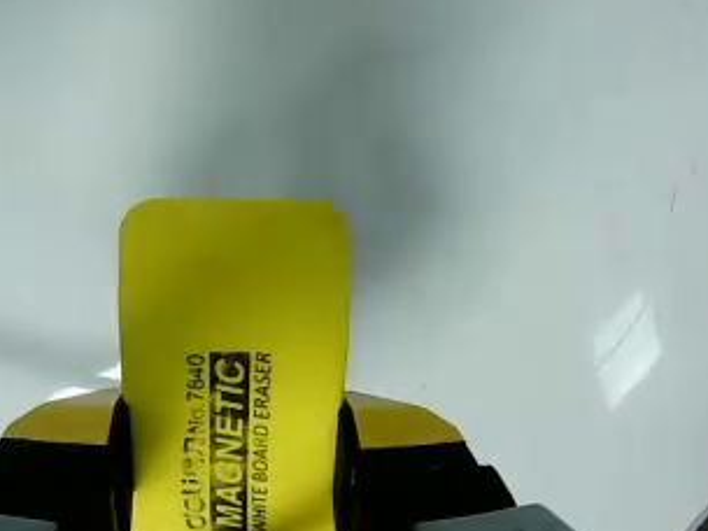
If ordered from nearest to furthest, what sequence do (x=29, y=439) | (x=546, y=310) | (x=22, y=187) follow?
1. (x=29, y=439)
2. (x=22, y=187)
3. (x=546, y=310)

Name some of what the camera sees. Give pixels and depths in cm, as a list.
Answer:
- eraser [234,397]: 9.1 cm

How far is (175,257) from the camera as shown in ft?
0.287

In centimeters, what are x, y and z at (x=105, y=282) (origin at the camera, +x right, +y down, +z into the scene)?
(-8.5, 0.8, 15.5)

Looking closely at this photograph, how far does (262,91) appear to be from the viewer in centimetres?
16.3

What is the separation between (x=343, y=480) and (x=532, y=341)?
13.8 cm

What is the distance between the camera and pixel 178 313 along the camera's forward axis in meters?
0.088

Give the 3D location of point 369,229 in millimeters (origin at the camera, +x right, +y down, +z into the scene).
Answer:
(6, -13, 178)

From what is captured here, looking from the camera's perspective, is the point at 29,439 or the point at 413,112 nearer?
the point at 29,439

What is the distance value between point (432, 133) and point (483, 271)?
0.188 feet

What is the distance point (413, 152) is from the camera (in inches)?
7.10

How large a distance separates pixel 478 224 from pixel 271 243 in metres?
0.119

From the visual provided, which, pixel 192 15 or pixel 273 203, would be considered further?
pixel 192 15

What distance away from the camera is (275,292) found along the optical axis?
0.093m

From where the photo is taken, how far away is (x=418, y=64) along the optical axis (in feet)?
0.585

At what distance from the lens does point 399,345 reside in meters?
0.186

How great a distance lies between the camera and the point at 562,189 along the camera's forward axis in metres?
0.201

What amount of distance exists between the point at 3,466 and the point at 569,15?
25.9 cm
